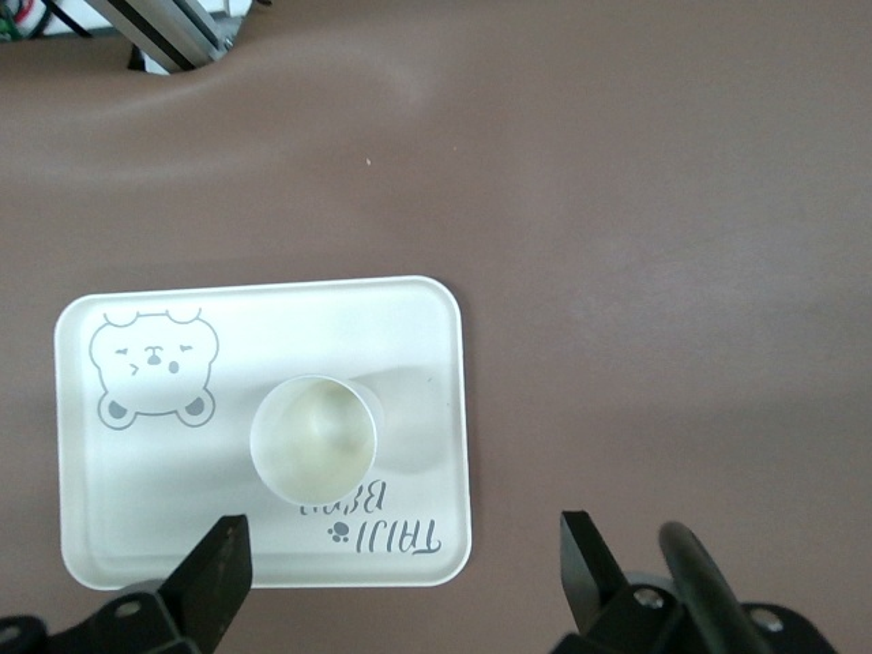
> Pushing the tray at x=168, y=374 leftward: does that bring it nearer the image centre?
no
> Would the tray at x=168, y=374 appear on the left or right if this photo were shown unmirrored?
left
